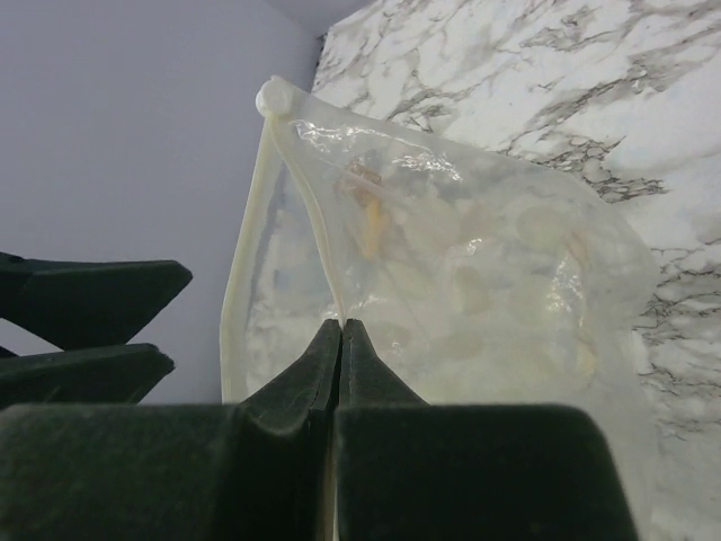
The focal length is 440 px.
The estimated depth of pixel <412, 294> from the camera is 28.5 centimetres.
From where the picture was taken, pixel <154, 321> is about 66.6 centimetres away.
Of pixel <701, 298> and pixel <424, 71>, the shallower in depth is pixel <701, 298>.
